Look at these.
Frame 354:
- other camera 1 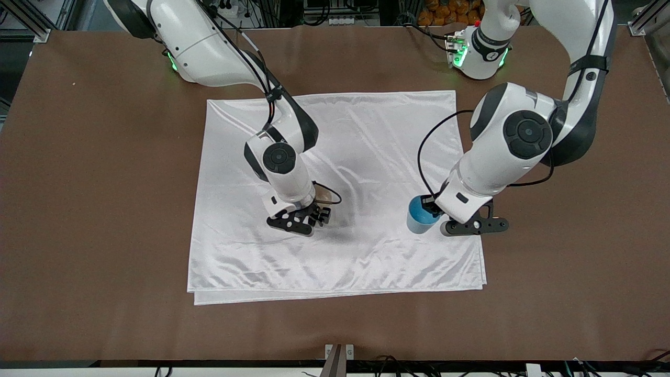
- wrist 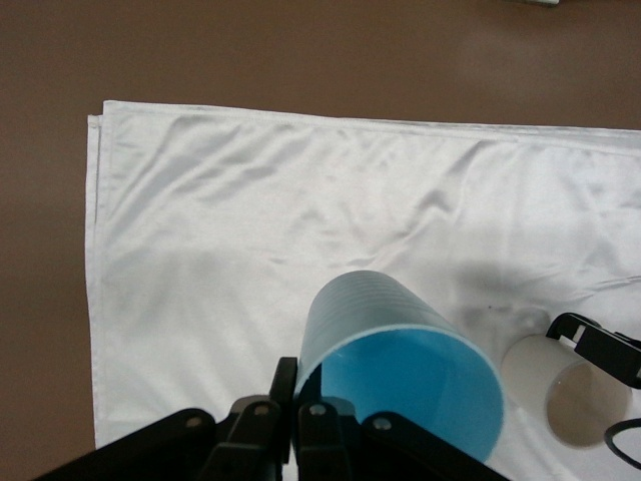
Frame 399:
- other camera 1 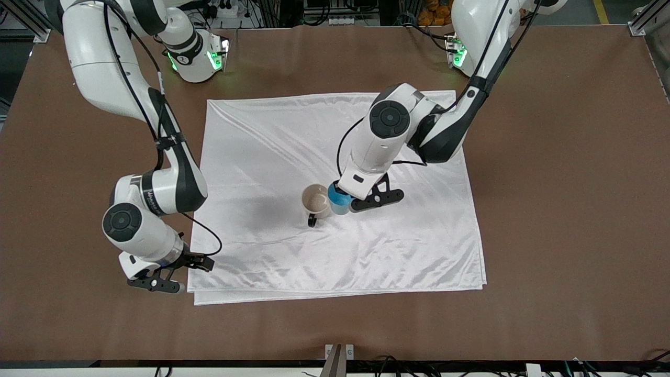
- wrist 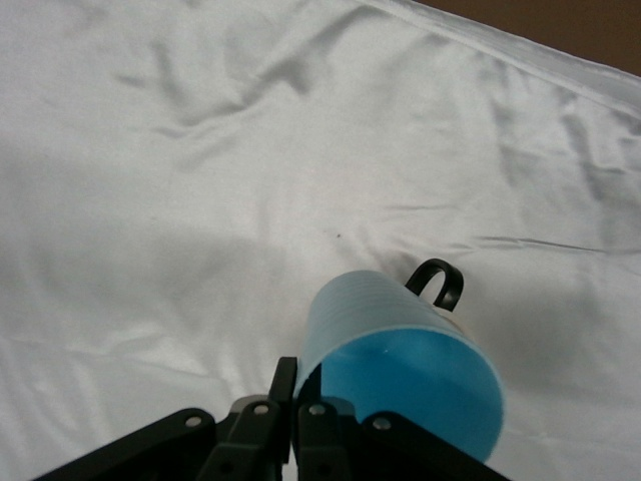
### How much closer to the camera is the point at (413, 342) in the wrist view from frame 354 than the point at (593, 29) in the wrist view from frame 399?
0.139 meters

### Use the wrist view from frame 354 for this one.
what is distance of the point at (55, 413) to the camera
0.412 meters

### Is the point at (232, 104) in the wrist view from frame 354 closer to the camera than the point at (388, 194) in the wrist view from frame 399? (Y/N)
N

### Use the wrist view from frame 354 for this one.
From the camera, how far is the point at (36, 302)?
0.400 meters

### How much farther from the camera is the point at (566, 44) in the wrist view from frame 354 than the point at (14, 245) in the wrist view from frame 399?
0.126 meters

